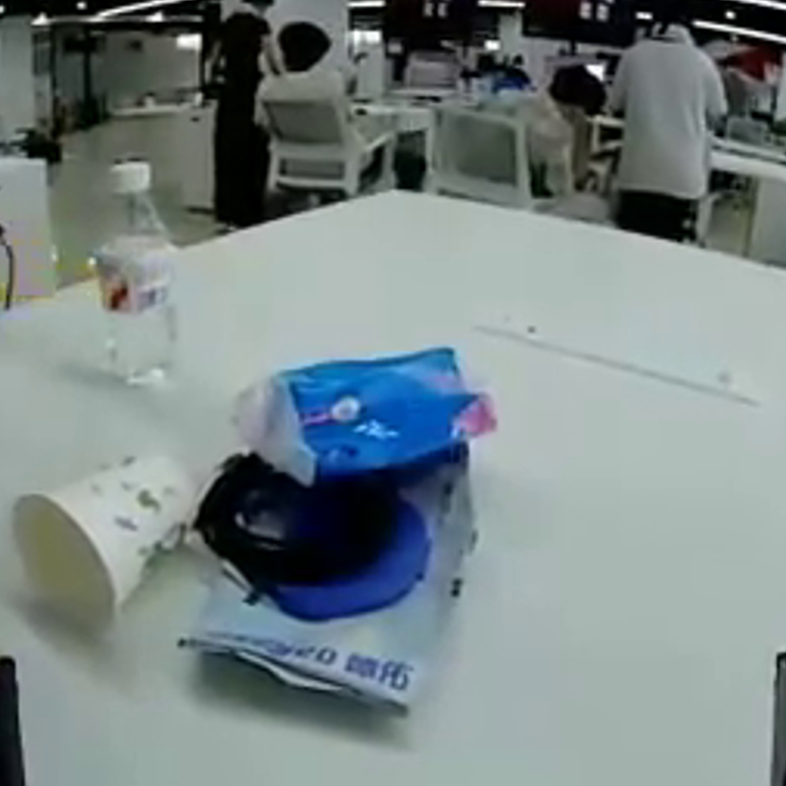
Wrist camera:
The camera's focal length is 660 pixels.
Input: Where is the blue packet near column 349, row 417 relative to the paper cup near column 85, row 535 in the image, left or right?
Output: Right.
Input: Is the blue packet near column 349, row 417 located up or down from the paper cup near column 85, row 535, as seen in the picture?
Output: Up.
